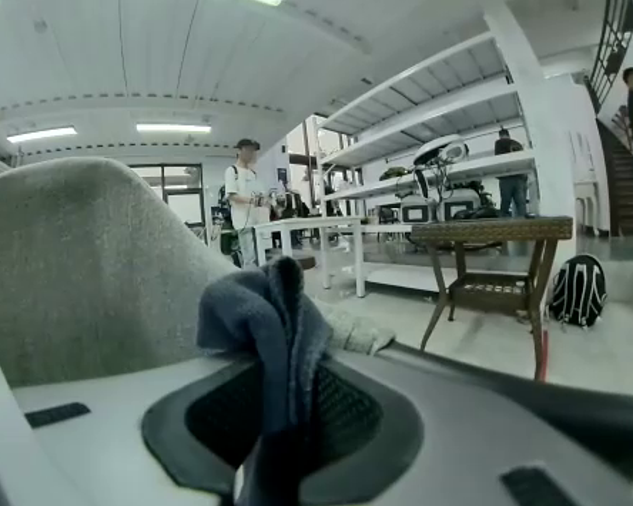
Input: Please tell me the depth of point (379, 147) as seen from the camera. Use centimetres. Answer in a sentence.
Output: The camera sees point (379, 147) at a depth of 199.8 cm.
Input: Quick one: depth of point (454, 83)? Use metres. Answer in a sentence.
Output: Point (454, 83) appears at a camera distance of 1.459 m.
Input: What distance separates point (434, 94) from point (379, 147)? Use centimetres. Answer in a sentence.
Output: Point (434, 94) and point (379, 147) are 76.6 cm apart.
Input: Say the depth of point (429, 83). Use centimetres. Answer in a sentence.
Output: Point (429, 83) sits 149.4 cm from the camera.
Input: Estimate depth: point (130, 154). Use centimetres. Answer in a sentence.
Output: Point (130, 154) sits 332.7 cm from the camera.
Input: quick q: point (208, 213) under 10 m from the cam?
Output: Yes.
